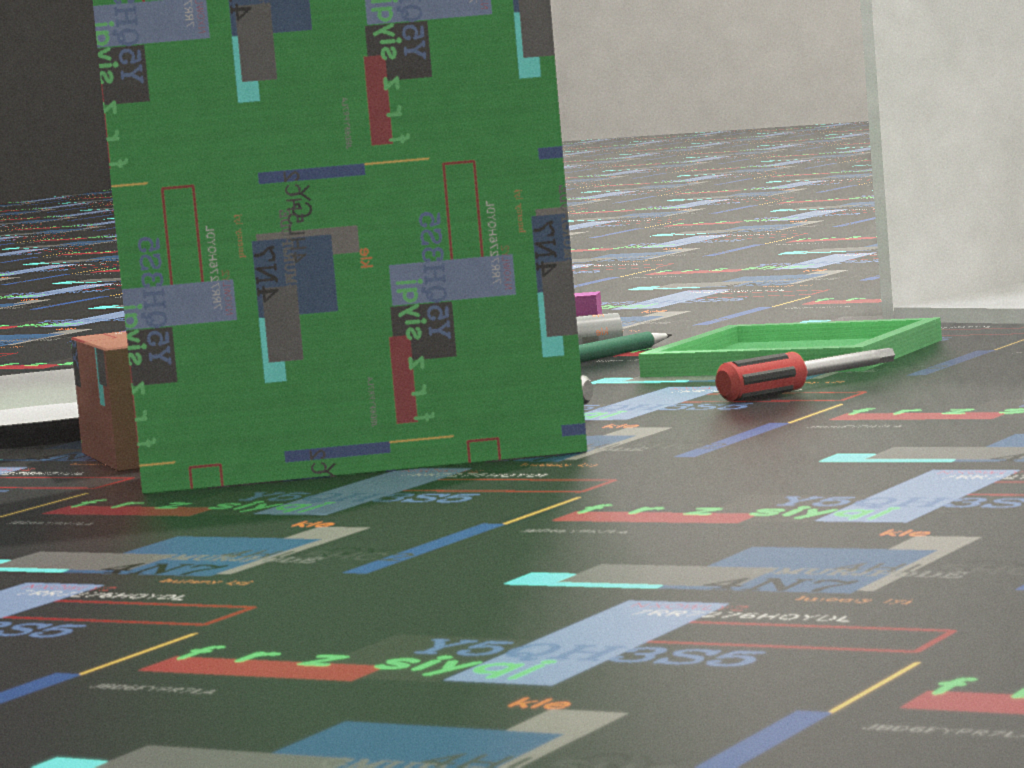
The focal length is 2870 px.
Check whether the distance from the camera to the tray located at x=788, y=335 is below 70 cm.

No

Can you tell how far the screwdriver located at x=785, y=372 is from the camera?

134 cm

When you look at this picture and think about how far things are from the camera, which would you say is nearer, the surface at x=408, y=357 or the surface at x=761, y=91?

The surface at x=408, y=357

